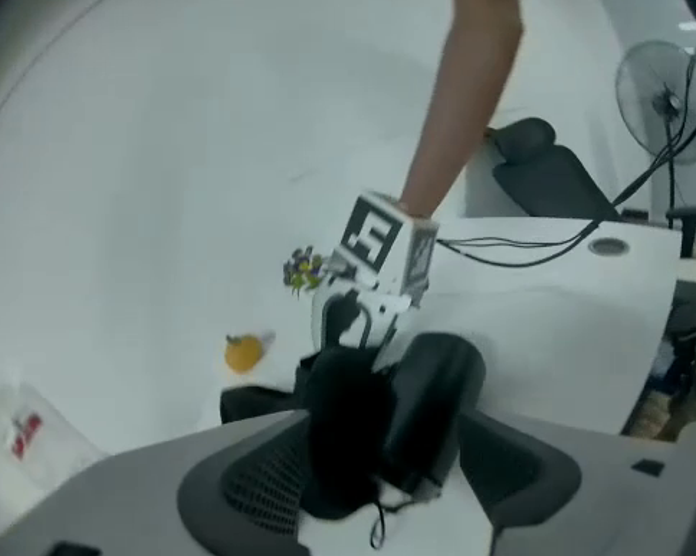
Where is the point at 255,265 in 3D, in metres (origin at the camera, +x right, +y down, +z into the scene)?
(-0.240, -0.036, 0.560)

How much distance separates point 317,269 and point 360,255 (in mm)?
301

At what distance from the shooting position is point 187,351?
1.805 ft

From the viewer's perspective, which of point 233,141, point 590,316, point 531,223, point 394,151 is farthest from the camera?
point 394,151

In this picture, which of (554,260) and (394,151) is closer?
(554,260)

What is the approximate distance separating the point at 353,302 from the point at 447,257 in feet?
0.97

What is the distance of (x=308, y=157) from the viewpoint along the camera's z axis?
53.8 cm

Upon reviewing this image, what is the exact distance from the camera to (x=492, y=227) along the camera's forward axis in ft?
1.54

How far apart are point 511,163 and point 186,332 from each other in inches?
41.48

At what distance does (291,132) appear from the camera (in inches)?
20.32

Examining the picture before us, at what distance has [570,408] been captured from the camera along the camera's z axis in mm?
95

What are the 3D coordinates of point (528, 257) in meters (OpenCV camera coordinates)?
(0.298, -0.043, 0.289)

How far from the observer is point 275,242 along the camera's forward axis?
561mm

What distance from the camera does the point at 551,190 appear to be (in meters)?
0.46

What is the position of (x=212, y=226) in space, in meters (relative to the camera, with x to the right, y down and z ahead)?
(-0.341, -0.134, 0.518)

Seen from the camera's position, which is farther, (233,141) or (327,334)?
(233,141)

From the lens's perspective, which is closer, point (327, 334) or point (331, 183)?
point (327, 334)

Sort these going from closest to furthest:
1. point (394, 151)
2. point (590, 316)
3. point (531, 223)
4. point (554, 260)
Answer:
point (590, 316), point (554, 260), point (531, 223), point (394, 151)

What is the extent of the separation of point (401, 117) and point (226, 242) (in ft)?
1.93

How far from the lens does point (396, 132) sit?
567 millimetres

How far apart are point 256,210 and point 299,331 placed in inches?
12.52

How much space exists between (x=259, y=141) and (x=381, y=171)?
0.33m

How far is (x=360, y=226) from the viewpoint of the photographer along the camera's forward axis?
19.3 centimetres
